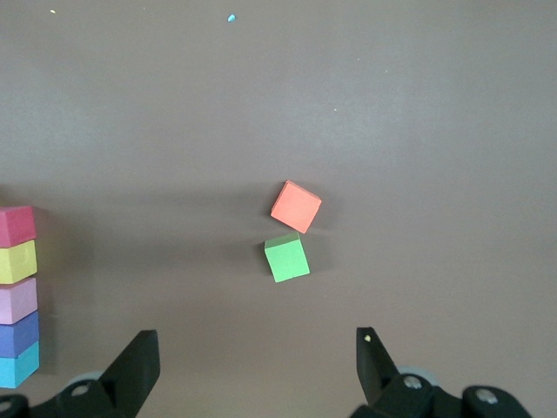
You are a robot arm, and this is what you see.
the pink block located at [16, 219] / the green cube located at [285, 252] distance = 452 mm
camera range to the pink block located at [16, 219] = 556 mm
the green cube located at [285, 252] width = 59 mm
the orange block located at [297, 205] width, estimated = 63 mm
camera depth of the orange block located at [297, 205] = 527 mm
